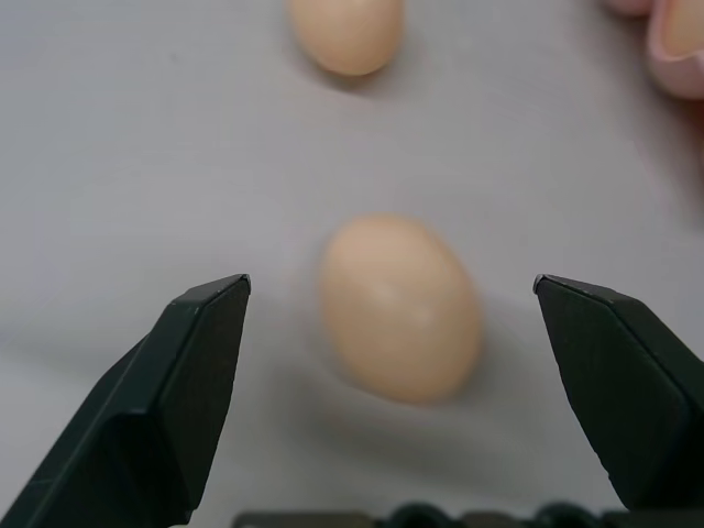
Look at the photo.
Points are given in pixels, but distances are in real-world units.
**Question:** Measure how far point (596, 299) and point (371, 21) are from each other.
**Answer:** about 10.6 cm

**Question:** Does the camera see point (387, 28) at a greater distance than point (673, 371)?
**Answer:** yes

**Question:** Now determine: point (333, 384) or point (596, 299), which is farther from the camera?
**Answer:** point (333, 384)

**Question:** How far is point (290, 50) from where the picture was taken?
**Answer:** about 16.2 cm

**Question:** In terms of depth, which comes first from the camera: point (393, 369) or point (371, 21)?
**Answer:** point (393, 369)

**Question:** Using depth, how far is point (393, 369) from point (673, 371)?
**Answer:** about 5.8 cm

